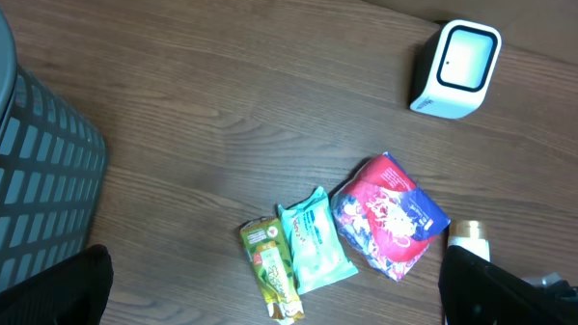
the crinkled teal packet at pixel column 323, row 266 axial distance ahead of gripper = 24.8 cm
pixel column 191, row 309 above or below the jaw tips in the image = Below
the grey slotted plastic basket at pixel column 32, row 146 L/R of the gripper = Left
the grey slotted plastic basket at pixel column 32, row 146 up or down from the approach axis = Down
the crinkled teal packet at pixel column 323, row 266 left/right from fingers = 7.3 cm to the right
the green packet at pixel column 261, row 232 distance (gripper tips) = 32.9 cm
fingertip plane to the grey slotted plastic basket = 15.2 cm
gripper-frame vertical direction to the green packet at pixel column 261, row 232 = Down
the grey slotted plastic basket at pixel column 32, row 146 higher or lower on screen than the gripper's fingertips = Higher
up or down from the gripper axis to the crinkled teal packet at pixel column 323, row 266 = Down
